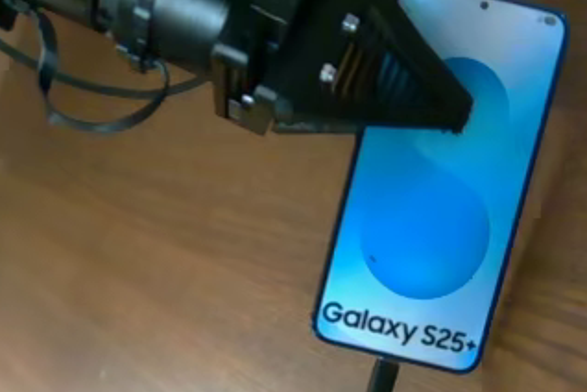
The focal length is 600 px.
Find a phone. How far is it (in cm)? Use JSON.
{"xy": [434, 193], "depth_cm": 25.2}
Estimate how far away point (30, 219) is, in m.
0.658
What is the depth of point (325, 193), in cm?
35.3
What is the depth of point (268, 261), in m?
0.376
